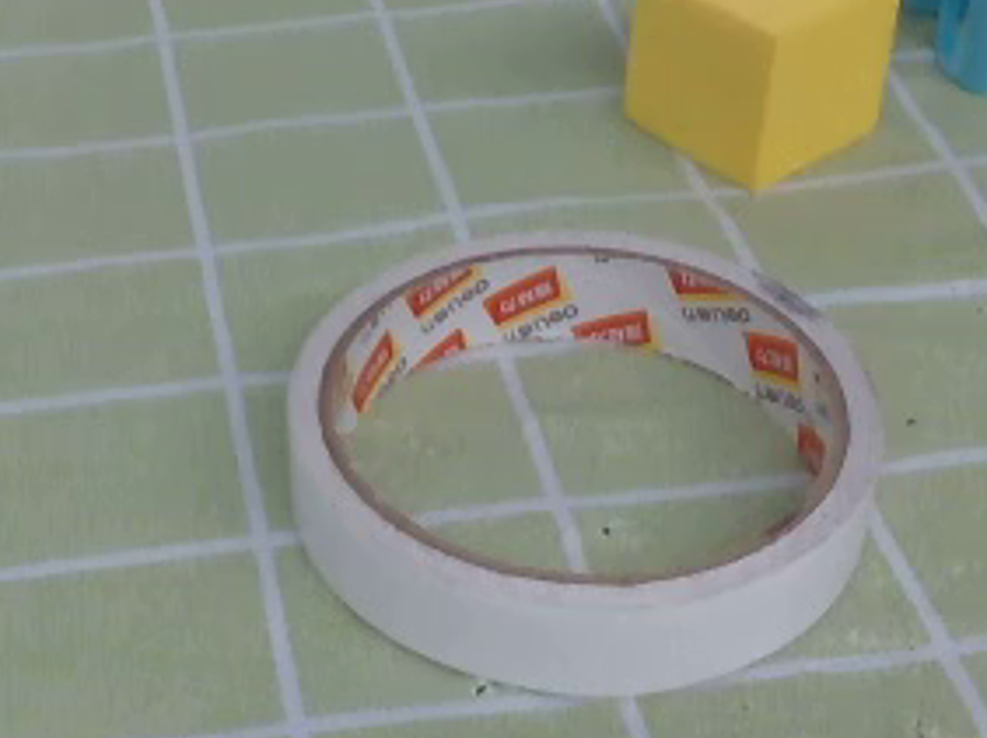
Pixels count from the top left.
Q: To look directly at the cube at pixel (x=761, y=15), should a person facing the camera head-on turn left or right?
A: left
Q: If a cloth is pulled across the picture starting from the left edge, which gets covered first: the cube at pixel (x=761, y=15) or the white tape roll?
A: the white tape roll
